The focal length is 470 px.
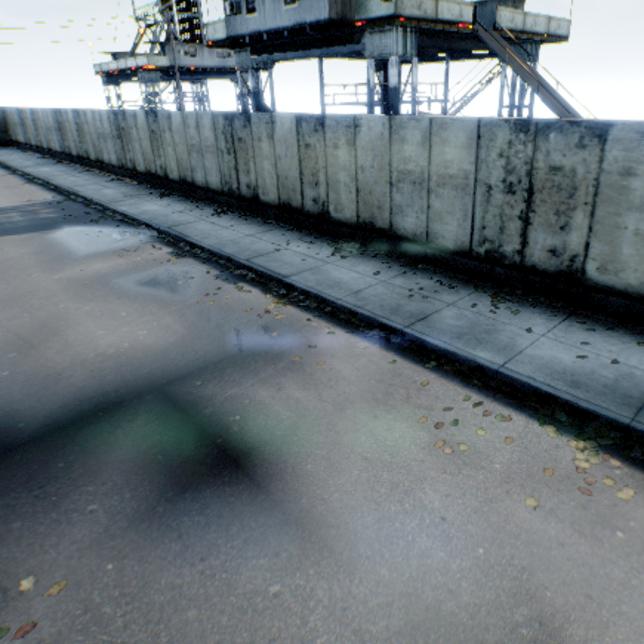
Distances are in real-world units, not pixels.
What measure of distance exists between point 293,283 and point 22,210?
15.3m

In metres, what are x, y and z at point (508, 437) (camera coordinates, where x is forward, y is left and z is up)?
(6.09, -2.44, -1.48)

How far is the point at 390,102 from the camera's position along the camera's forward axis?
16.6 meters

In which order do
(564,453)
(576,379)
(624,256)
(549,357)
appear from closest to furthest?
(564,453) → (576,379) → (549,357) → (624,256)

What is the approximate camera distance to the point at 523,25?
64.6 ft

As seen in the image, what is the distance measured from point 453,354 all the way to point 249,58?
66.1 feet

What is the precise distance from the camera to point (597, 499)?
16.8 feet

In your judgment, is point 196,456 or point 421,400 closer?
point 196,456

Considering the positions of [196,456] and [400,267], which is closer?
[196,456]

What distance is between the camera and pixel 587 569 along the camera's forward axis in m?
4.44

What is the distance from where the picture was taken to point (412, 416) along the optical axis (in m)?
6.61

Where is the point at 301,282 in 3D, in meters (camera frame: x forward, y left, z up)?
(10.83, 0.43, 0.95)

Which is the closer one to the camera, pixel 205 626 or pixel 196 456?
pixel 205 626

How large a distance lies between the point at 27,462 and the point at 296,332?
4.46 meters

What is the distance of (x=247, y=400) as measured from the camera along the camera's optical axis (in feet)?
23.7

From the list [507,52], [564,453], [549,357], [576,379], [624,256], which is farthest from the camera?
[507,52]

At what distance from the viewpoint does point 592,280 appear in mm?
8408

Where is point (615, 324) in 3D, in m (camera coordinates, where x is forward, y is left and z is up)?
(8.13, -5.28, -0.04)

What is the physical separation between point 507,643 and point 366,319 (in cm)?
590

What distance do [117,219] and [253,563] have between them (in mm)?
16037

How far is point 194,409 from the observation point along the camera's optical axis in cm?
713

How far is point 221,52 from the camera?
41735mm

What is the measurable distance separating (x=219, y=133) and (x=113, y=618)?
15.6 metres
